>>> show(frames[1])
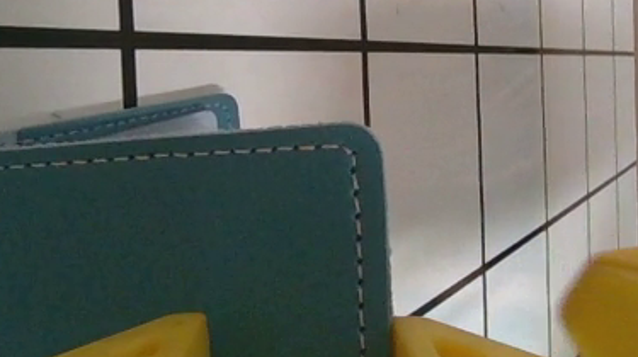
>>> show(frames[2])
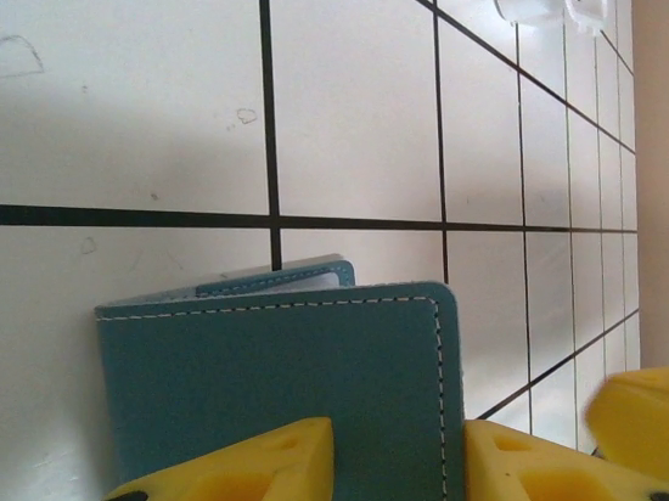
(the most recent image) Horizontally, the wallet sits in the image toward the left.
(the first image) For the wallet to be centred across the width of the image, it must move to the right.
